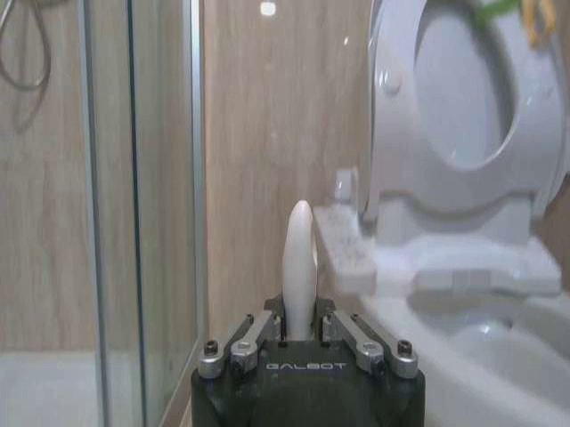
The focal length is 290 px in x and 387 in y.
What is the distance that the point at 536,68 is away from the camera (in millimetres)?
565

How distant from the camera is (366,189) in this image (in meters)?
0.58

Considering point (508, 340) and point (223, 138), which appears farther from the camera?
point (223, 138)

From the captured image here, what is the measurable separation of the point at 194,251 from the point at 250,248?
166mm

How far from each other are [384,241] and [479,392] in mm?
289

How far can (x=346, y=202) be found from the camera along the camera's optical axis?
72.0cm

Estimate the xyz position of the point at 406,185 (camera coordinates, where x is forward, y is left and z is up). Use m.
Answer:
(0.556, -0.232, 0.045)

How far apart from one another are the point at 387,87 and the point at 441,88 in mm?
169

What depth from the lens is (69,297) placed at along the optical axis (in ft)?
2.85

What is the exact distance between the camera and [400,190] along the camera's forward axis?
1.835 feet

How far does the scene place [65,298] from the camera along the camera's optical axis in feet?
2.86

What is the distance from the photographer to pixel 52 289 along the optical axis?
866 mm

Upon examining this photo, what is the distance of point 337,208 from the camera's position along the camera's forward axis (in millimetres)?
676

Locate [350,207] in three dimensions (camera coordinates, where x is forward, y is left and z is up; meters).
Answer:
(0.675, -0.149, 0.015)

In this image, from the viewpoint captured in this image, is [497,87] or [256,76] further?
[256,76]

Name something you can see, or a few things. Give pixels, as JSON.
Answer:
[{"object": "toilet brush", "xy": [300, 267]}]

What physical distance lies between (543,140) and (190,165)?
825mm

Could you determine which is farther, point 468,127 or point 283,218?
point 283,218
